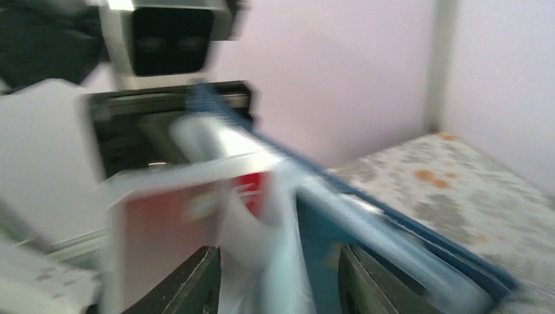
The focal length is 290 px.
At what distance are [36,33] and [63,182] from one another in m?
0.54

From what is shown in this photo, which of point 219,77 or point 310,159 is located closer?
point 219,77

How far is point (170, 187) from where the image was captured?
92 millimetres

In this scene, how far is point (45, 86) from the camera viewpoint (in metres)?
0.50

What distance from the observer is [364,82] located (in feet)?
2.16

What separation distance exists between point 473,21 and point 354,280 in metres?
0.68

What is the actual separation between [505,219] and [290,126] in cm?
44.7

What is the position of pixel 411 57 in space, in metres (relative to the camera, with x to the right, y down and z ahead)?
(0.306, -0.227, 0.656)

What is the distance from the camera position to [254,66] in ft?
1.89

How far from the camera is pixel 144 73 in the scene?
0.14 metres

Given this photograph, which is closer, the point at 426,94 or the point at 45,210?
the point at 45,210

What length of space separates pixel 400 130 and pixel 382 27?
0.28 metres

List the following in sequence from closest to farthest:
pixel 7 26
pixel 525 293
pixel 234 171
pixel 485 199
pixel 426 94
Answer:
pixel 234 171
pixel 7 26
pixel 525 293
pixel 485 199
pixel 426 94

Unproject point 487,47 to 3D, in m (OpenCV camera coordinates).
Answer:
(0.409, -0.213, 0.555)

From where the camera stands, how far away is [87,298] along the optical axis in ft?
1.17

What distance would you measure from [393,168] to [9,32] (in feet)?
2.19

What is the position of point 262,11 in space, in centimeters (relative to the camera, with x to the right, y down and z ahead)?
(-2.8, -26.6, 52.6)

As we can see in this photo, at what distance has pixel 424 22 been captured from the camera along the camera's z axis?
61.8cm

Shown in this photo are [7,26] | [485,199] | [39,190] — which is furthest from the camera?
[39,190]

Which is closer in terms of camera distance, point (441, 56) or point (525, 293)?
point (525, 293)

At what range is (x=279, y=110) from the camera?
0.64 metres

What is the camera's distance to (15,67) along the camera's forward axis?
18.8 centimetres
